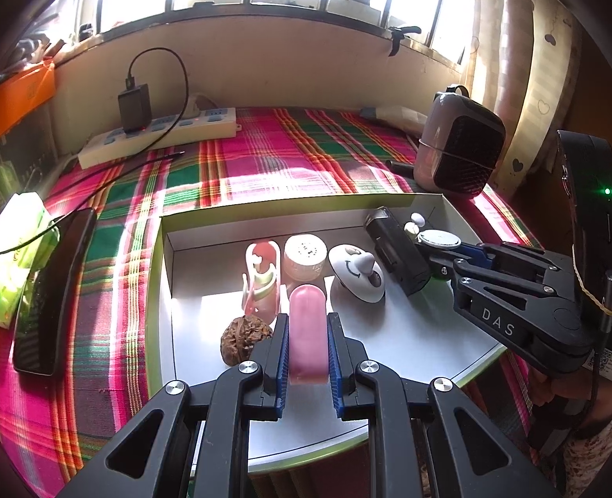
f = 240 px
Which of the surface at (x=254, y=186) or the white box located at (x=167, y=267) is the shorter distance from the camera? white box located at (x=167, y=267)
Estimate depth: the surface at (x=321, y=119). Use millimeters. 394
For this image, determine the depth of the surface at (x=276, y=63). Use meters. 0.345
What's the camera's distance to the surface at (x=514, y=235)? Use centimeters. 26.1
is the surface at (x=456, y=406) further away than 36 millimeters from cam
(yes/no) Yes
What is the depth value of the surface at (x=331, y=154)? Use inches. 11.7
